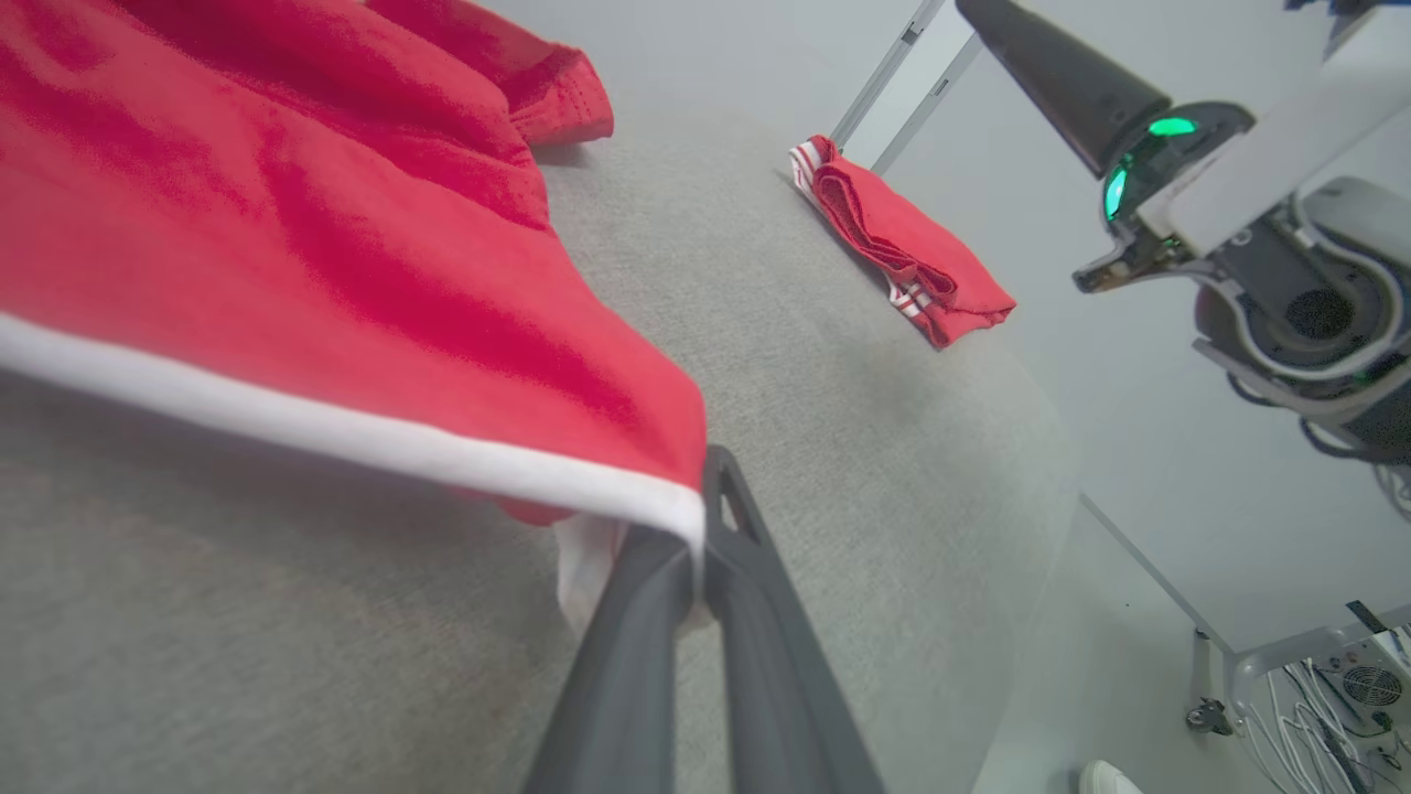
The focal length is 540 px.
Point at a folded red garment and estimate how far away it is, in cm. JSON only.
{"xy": [911, 259], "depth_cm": 34.0}
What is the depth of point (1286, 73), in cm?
67.8
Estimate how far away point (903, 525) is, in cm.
22.8
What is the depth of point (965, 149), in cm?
106.6
